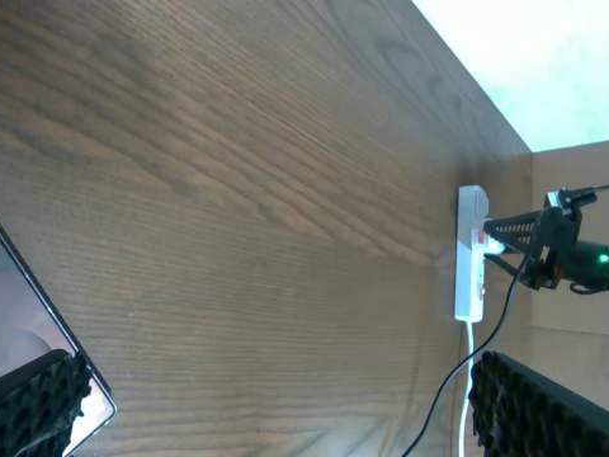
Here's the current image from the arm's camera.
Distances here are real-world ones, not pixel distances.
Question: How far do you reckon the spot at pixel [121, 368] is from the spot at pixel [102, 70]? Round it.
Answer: about 0.18 m

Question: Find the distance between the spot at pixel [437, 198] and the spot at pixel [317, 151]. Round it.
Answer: about 0.27 m

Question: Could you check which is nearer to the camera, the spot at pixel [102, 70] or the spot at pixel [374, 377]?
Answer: the spot at pixel [102, 70]

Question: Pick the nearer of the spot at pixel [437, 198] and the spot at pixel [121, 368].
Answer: the spot at pixel [121, 368]

